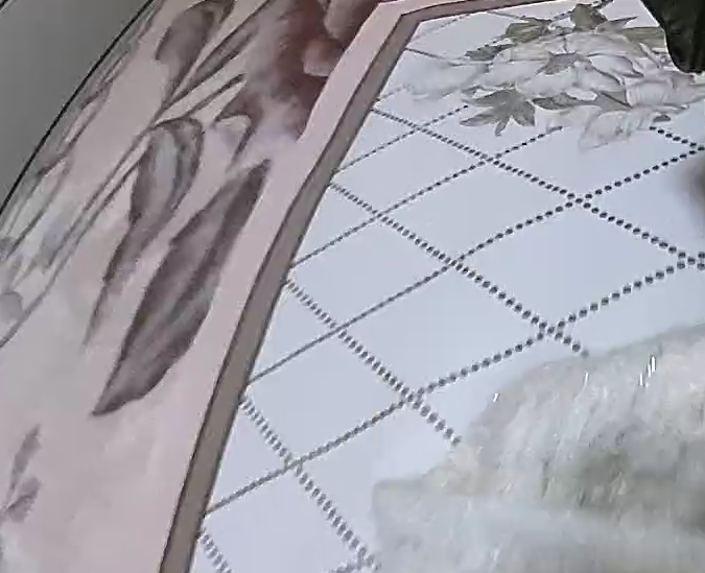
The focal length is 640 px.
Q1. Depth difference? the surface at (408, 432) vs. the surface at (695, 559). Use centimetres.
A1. 9.1 centimeters.

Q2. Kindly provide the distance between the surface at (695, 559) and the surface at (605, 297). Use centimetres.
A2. 10.4 centimeters.

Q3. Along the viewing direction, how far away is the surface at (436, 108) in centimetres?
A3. 33.2 centimeters.

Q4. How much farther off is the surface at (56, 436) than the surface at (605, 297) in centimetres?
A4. 16.9 centimeters.

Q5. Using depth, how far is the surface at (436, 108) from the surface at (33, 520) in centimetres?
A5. 34.1 centimeters.

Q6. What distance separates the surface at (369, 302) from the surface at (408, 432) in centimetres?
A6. 6.7 centimeters.

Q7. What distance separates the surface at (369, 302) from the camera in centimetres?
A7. 27.6 centimeters.

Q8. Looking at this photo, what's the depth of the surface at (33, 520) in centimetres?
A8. 35.9 centimeters.

